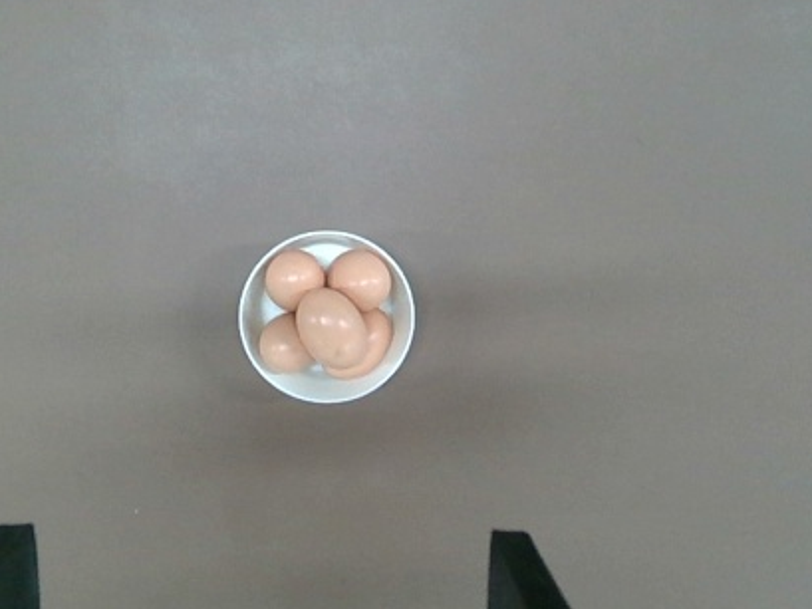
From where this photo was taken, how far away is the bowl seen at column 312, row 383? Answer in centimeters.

about 53.7 cm

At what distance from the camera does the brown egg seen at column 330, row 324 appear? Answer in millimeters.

about 496 mm

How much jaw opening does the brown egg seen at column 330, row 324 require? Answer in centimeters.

about 4.1 cm

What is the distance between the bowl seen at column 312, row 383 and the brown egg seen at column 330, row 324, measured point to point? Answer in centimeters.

about 6.1 cm

